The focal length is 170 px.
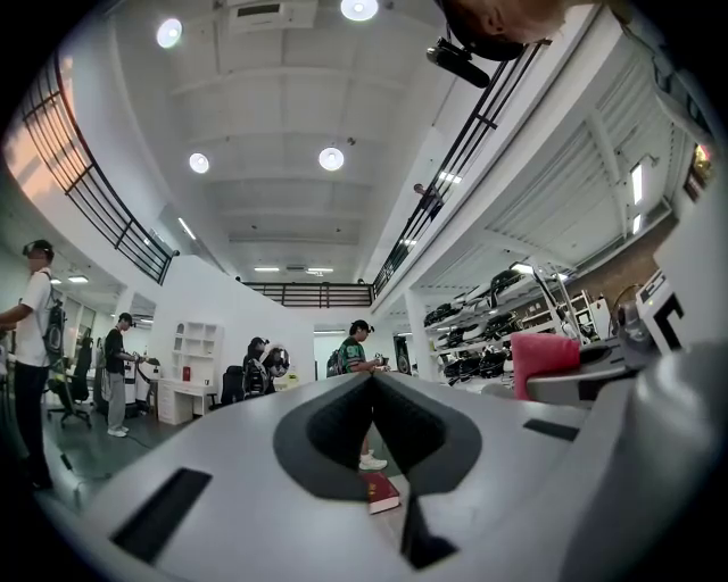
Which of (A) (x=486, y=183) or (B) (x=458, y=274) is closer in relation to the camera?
(A) (x=486, y=183)

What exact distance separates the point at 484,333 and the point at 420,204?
8.184 ft

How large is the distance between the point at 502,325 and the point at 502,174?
1525 millimetres

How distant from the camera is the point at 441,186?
8.315 ft

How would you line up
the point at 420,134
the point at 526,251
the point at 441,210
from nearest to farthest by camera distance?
the point at 441,210 → the point at 526,251 → the point at 420,134

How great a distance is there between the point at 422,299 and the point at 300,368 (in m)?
2.742

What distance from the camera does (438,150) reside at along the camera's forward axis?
3.062 m

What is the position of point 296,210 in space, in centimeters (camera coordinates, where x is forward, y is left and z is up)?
(536.4, 248.1, 272.3)

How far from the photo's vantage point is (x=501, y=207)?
4.877ft

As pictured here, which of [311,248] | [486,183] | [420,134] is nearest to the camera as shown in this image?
[486,183]

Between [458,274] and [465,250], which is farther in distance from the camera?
[458,274]

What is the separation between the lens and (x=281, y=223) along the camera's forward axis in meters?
5.680

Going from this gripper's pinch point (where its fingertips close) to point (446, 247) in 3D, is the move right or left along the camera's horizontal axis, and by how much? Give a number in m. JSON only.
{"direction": "right", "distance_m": 1.028}

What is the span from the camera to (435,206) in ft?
8.588

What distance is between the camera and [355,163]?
4229 mm

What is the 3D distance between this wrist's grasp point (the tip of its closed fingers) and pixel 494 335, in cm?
192.7

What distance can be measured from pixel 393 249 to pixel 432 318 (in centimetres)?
229.4

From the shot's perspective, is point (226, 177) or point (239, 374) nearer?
point (239, 374)

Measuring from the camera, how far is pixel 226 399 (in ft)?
7.107

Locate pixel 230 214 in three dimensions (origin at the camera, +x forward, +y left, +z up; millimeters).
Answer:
(4783, 4829, 2650)

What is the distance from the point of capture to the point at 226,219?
4.930 metres

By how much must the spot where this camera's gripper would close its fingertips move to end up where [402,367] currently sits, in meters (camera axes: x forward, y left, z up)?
(2.152, -0.461, -1.038)

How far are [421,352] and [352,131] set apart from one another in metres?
5.265

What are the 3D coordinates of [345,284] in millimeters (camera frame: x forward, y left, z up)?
(5848, 797, 175)

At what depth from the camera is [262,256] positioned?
268.49 inches

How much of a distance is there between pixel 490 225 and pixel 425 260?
107.9 centimetres

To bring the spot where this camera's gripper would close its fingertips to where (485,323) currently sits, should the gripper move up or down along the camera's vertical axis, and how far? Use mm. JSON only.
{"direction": "down", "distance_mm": 347}
